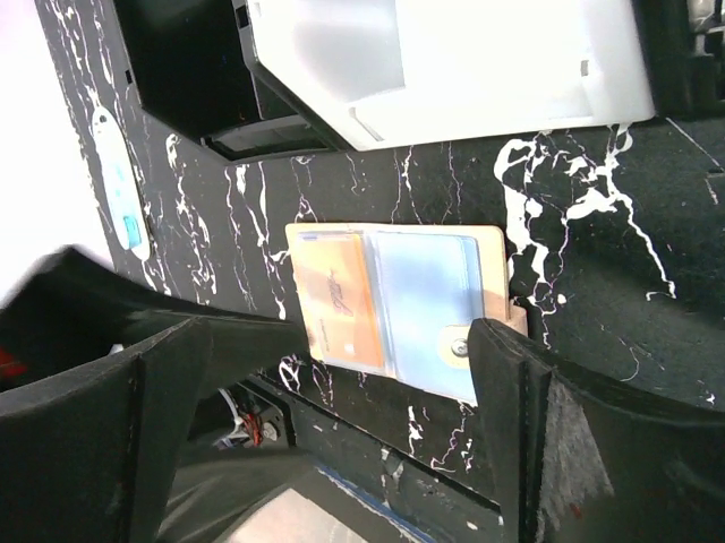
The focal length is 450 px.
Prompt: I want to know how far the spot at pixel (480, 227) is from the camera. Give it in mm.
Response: 214 mm.

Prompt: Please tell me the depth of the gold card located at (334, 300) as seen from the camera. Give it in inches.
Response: 11.7 in.

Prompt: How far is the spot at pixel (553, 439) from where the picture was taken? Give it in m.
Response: 0.086 m.

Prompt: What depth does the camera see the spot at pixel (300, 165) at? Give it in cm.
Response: 28.9 cm.

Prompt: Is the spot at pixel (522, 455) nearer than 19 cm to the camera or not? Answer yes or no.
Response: Yes.

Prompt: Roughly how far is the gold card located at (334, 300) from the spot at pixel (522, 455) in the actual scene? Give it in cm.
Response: 20.4 cm.

